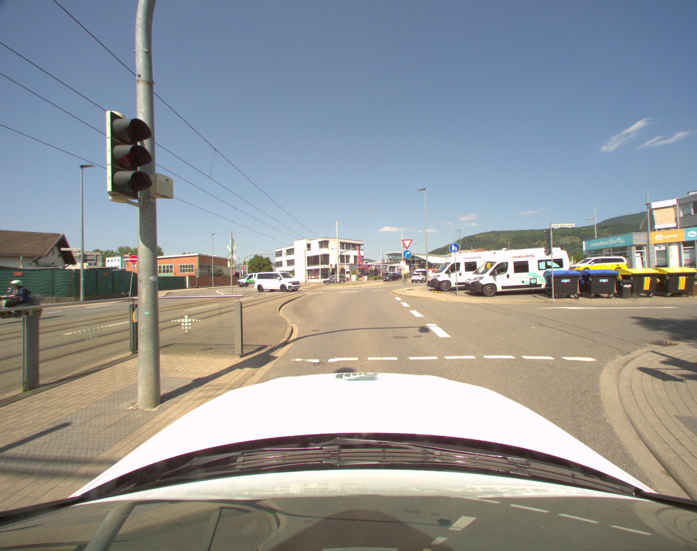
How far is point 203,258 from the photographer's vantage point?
46.5 m

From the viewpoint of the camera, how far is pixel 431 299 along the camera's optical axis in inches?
581

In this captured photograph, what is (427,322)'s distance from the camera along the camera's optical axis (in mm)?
7966

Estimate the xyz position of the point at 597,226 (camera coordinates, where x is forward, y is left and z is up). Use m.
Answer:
(36.58, -34.26, 6.55)

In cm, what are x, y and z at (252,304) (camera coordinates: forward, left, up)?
(1386, 537, -158)

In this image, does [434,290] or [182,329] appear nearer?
[182,329]

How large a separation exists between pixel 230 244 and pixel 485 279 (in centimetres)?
2022

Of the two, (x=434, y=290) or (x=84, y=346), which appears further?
(x=434, y=290)

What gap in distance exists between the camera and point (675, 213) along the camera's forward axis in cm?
4043

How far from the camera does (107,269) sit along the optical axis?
73.4 ft

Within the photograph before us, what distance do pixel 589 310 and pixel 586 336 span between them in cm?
462

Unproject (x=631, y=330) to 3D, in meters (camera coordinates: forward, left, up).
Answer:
(6.65, -7.10, -1.42)

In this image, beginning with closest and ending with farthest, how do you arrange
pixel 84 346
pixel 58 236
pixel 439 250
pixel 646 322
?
pixel 84 346 → pixel 646 322 → pixel 439 250 → pixel 58 236

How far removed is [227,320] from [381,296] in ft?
35.6

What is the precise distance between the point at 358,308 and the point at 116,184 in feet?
32.6

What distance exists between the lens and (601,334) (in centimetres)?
626

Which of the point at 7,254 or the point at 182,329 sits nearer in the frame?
the point at 182,329

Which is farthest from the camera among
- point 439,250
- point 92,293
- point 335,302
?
point 92,293

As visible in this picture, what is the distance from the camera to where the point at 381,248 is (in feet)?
201

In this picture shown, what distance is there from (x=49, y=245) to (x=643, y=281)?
170 feet

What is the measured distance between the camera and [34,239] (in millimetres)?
30326

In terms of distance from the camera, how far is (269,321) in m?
8.22

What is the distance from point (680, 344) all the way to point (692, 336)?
108 centimetres
